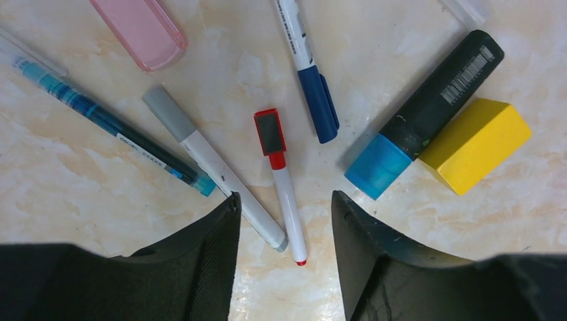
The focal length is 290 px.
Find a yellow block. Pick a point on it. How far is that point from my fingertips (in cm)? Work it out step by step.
Where the fingertips would meet: at (288, 198), depth: about 14.9 cm
Yellow block: at (476, 144), depth: about 15.3 cm
Forward = object depth - fingertip depth = 15.3 - 14.9 = 0.4 cm
Right of the fingertips: about 10.0 cm
Down from the fingertips: about -2.8 cm
Distance = sqrt(forward^2 + right^2 + down^2) = sqrt(0.4^2 + 10.0^2 + (-2.8)^2) = 10.4 cm
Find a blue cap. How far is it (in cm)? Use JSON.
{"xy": [379, 166], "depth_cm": 16.4}
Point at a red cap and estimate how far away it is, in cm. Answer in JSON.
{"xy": [277, 160], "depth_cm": 16.4}
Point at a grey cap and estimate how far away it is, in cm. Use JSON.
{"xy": [168, 112], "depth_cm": 15.3}
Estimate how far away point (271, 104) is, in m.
0.164
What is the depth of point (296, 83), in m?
0.161
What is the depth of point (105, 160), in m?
0.168
